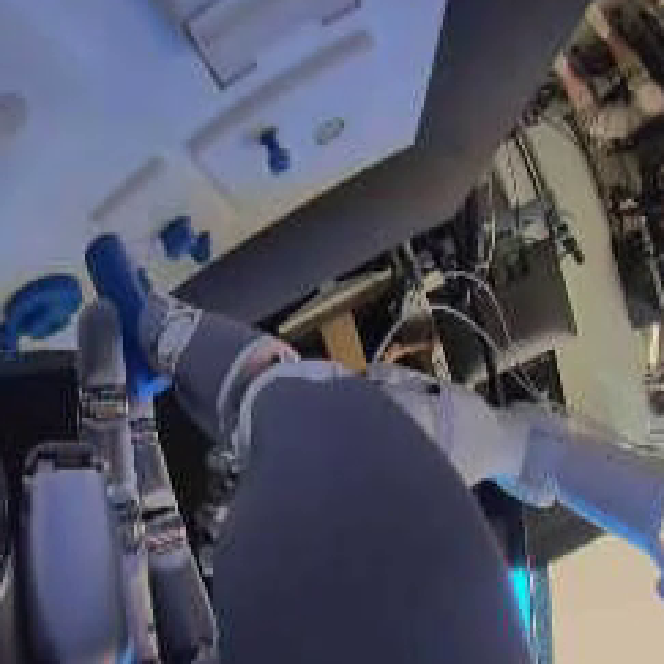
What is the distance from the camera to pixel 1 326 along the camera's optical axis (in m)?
0.200

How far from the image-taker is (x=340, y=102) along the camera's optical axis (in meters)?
0.237

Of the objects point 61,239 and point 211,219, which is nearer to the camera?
point 61,239

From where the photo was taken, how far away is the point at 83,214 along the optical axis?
7.23 inches

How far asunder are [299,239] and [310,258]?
0.095 meters

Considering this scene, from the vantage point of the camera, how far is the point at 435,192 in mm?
540

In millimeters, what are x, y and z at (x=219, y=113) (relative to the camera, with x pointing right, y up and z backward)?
(-55, 100, -189)

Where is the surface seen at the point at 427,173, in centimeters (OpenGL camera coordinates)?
(12.2, 15.9, -45.5)

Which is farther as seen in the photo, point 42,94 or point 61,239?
point 61,239

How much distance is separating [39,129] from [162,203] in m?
0.108

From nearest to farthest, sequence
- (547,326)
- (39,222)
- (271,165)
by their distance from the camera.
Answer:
(39,222) < (271,165) < (547,326)

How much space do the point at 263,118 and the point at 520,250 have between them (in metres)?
1.539

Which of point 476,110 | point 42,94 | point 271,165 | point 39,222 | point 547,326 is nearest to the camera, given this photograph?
point 42,94

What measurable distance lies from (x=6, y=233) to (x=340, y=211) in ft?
1.129

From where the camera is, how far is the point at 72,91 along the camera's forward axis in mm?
117

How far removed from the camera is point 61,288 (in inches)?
8.31

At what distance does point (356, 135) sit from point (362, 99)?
0.130ft

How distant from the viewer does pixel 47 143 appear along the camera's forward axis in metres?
0.128

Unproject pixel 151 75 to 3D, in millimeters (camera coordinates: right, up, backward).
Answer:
(-72, 97, -140)

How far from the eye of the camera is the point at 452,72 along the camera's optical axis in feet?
0.888

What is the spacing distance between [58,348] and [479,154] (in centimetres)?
54.4

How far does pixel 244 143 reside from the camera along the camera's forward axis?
222mm

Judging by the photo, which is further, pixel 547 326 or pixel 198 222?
pixel 547 326
